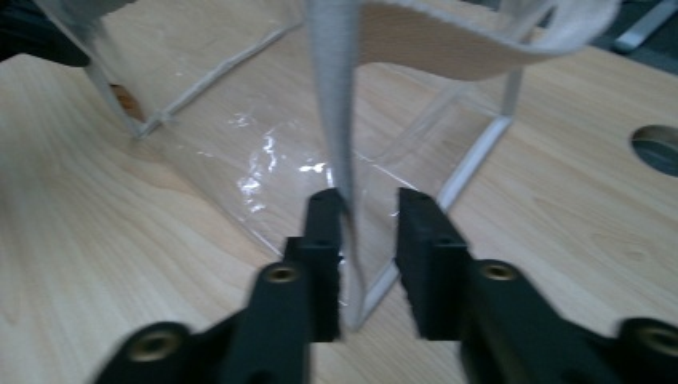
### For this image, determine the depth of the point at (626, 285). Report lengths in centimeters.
19.8 cm

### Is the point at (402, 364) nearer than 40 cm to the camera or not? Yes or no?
yes

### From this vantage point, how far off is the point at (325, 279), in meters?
0.078 m

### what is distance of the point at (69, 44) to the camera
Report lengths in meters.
0.216 m

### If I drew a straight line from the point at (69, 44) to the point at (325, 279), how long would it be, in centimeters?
24.3 cm

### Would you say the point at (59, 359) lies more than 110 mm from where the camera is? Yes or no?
yes

